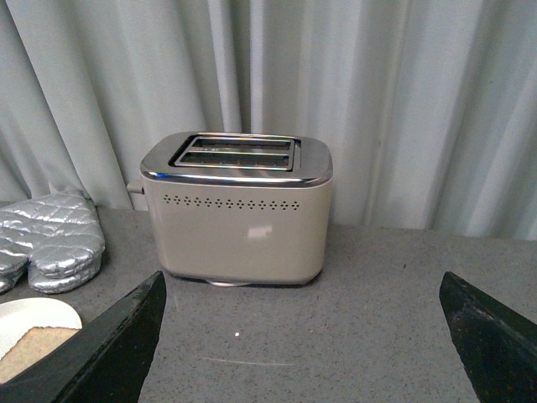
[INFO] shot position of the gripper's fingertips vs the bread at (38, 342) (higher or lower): higher
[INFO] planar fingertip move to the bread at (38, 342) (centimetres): left by 28.7; down by 27.3
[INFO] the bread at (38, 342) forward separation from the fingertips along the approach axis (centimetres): 18.7
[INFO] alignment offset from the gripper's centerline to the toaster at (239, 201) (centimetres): left by 4.5; down by 13.1
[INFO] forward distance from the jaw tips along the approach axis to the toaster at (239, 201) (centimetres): 28.0
